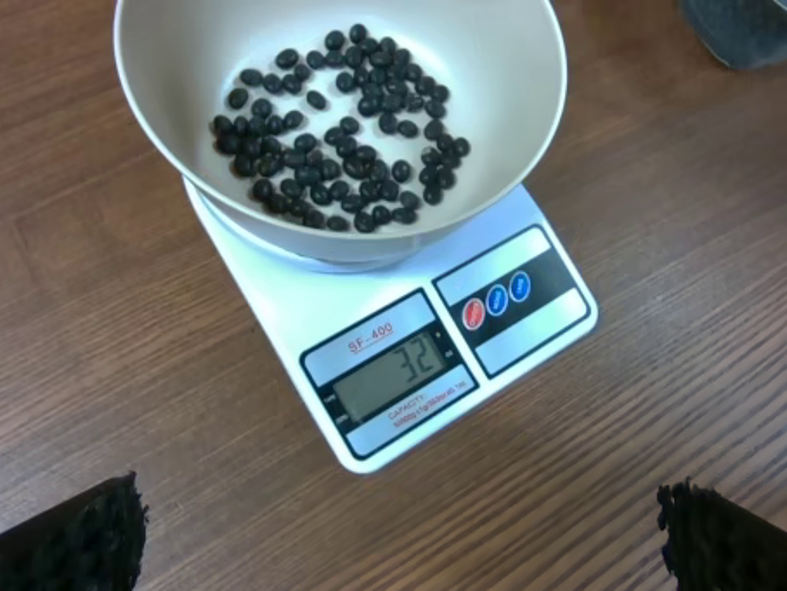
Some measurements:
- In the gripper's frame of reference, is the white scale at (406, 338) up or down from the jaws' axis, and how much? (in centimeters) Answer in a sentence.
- The TCP, moving up or down in the gripper's own frame to center on the white scale at (406, 338), needs to go 5.5cm down.
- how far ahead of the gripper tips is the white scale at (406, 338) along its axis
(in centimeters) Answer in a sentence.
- Along the tool axis, the white scale at (406, 338) sits beyond the tool tip by 16.3cm.
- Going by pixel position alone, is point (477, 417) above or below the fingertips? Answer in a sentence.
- Point (477, 417) appears above the fingertips in the 2D image.
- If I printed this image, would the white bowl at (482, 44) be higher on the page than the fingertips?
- Yes.
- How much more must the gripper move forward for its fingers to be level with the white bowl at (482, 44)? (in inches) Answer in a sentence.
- In the gripper's forward direction, the gap from the tips to the white bowl at (482, 44) measures 8.7in.
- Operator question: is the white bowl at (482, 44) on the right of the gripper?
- yes
